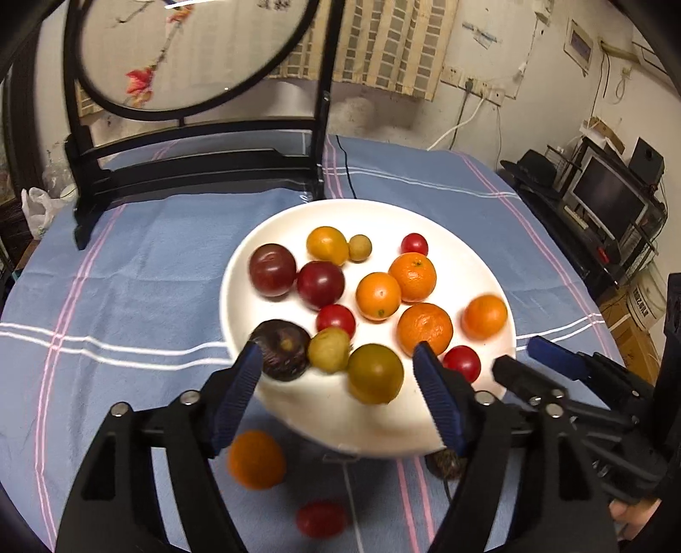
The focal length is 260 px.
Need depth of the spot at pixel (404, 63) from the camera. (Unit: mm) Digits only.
629
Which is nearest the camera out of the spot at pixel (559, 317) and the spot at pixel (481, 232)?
spot at pixel (559, 317)
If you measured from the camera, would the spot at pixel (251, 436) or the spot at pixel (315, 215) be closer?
spot at pixel (251, 436)
